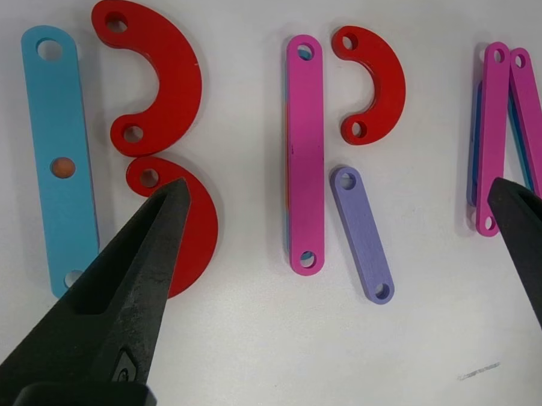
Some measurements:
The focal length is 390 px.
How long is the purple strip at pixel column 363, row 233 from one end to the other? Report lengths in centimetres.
Somewhere around 8.8 centimetres.
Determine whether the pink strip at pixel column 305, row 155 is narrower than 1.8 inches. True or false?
True.
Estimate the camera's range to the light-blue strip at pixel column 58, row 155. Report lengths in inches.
6.6 inches.
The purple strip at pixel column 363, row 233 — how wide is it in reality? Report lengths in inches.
I'd say 0.8 inches.
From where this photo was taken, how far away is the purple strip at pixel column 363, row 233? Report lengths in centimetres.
Maybe 23.2 centimetres.
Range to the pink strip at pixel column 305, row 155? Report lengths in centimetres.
The depth is 21.2 centimetres.
